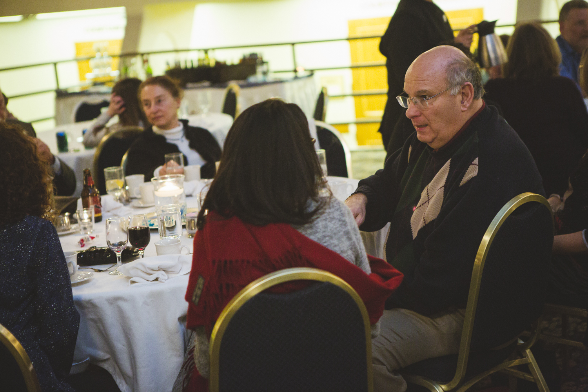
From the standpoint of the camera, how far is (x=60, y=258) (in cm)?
136

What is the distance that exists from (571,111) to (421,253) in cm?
171

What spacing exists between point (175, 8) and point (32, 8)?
2.18 metres

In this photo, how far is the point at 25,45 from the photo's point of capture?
972cm

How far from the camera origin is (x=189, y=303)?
45.7 inches

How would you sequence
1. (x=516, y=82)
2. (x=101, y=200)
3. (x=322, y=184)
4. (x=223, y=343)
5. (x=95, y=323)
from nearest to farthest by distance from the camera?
(x=223, y=343) < (x=322, y=184) < (x=95, y=323) < (x=101, y=200) < (x=516, y=82)

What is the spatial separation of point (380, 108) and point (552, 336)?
6.68 m

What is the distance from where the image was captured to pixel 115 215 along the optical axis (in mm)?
2172

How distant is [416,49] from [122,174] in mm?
1563

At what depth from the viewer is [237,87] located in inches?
210

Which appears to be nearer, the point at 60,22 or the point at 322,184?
the point at 322,184

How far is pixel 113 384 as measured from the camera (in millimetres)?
1483

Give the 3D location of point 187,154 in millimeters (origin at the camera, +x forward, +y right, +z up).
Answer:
(3125, -619, 243)

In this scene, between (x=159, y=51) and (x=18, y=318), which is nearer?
(x=18, y=318)

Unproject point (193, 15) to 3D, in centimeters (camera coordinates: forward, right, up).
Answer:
(895, -167, 301)

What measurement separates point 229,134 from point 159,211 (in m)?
0.66

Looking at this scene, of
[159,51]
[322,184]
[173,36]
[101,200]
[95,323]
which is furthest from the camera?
[173,36]

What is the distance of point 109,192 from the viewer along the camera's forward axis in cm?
235

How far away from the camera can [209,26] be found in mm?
9141

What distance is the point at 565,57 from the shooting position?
389 centimetres

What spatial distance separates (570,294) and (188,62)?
261 inches

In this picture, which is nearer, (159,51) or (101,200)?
(101,200)

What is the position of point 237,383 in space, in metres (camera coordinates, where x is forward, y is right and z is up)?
(1.05, -0.11, -0.37)
